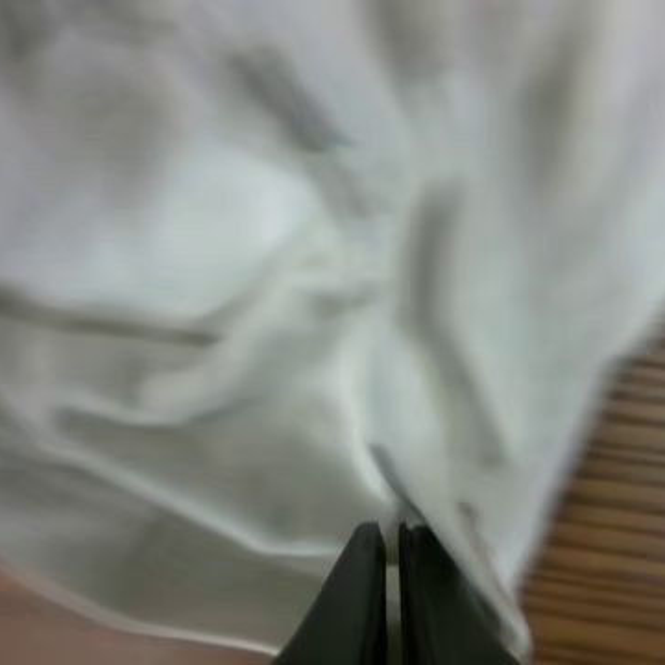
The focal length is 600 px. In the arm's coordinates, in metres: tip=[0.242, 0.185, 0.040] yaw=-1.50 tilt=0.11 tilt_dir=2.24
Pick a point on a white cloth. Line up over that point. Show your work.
White cloth: pixel (255, 241)
Spot straight below the gripper: (422, 399)
Error right in the image ≈ -0.035 m
Error up in the image ≈ 0.035 m
Image right, in the arm's axes = (cos(yaw), sin(yaw)) = (cos(-1.50), sin(-1.50)) = (0.071, -0.997)
Image up, in the arm's axes = (-sin(yaw), cos(yaw)) = (0.997, 0.071)
Move = error right × image right + error up × image up = -0.035 × (0.071, -0.997) + 0.035 × (0.997, 0.071) = (0.032, 0.037) m
New position = tip + move = (0.242, 0.185) + (0.032, 0.037) = (0.274, 0.222) m
Distance to move = √(0.032² + 0.037²) = 0.049 m
Lined up before moving (within 0.02 m)? 0.049 ≥ 0.02, so no
